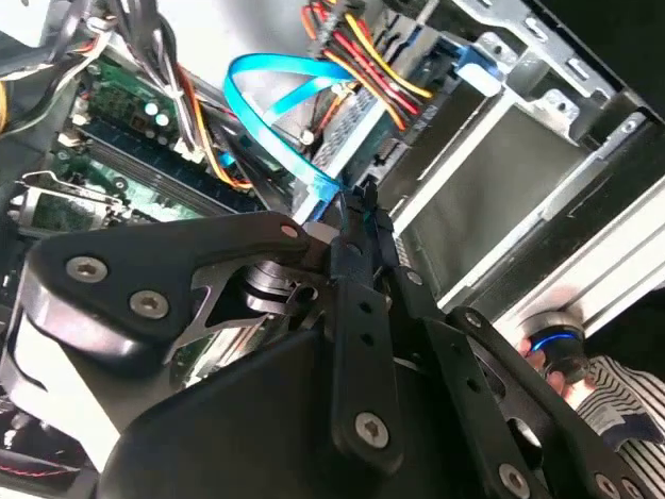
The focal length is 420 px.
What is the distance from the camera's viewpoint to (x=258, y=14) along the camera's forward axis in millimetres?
282

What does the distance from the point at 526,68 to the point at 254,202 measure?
0.216m

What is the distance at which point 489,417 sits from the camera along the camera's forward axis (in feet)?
0.255

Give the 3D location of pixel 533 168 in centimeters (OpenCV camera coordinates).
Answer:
(10.8, -4.3, 22.6)

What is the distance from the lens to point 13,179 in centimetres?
27.8

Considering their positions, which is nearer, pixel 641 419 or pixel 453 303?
pixel 453 303

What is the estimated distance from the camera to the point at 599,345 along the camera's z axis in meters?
0.749

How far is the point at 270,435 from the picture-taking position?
63mm

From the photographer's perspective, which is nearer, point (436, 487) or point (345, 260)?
point (436, 487)

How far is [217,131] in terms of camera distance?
29.8 cm

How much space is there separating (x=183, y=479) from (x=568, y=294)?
1.511ft

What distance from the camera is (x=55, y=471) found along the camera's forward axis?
28.8cm

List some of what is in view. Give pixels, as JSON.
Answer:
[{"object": "light blue flat cable", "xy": [295, 97]}]

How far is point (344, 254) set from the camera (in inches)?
4.60

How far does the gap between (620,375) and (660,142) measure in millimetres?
698

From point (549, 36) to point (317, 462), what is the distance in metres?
0.153

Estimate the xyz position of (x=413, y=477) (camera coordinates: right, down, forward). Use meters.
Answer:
(0.013, 0.036, 0.067)

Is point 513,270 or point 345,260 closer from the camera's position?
point 345,260
